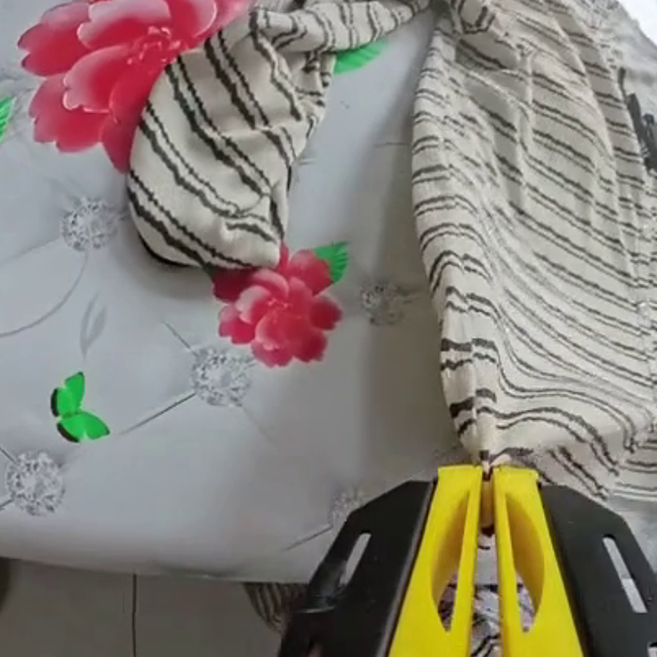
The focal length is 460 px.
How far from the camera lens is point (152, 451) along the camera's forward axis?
0.275m

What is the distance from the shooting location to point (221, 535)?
278mm

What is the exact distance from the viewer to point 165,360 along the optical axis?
29.0 centimetres

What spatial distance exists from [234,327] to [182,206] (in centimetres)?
8.2

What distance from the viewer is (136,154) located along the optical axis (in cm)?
28.9

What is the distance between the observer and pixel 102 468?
264 millimetres

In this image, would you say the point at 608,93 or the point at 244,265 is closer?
the point at 244,265

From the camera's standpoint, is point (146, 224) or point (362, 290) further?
point (362, 290)

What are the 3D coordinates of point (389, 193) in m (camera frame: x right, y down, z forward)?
(0.043, -0.106, 0.364)

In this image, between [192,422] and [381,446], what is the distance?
0.433 feet

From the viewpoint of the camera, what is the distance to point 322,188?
1.141 ft

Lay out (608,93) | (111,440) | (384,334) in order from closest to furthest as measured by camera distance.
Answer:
(111,440)
(384,334)
(608,93)

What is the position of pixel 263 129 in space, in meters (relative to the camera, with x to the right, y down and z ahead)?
(-0.048, -0.130, 0.305)

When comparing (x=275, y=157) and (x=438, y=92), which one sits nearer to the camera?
(x=275, y=157)

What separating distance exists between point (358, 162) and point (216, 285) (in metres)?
0.142

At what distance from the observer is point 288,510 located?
0.965ft

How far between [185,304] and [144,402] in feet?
0.212

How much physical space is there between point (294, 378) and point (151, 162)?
169 mm

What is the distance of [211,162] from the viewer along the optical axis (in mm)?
305

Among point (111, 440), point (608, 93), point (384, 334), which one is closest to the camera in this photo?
point (111, 440)

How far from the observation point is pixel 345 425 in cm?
31.8

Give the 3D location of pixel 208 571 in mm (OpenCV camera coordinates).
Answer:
(-88, 149, 277)

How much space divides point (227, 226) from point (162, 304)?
6.2cm
